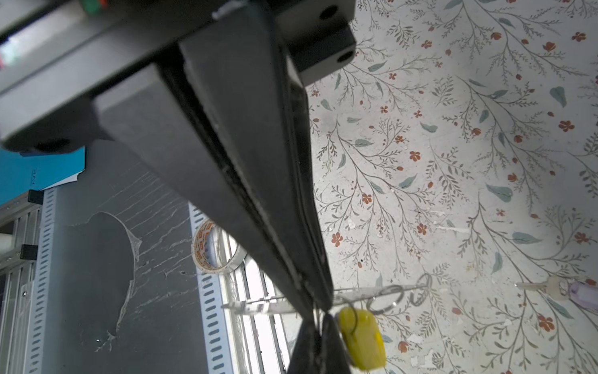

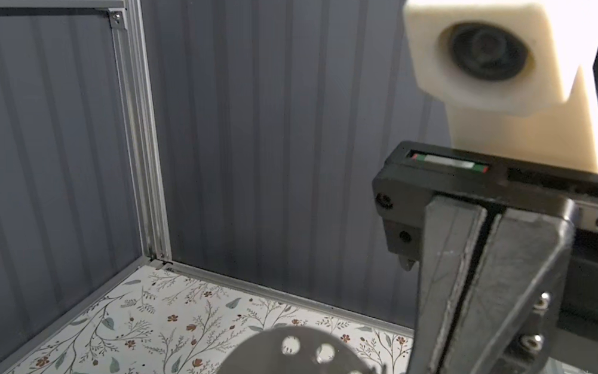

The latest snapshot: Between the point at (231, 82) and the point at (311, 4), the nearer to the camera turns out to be the point at (311, 4).
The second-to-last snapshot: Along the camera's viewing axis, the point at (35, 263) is 0.626 m out.
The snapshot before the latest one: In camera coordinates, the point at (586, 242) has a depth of 0.299 m.
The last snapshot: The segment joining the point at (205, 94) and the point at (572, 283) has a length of 0.692 m.
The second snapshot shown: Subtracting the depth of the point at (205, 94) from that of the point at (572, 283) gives -0.619 m.
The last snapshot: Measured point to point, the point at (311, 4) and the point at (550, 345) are 0.575 m apart.
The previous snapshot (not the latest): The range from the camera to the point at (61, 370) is 0.519 m.
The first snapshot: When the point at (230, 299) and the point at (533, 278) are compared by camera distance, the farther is the point at (230, 299).
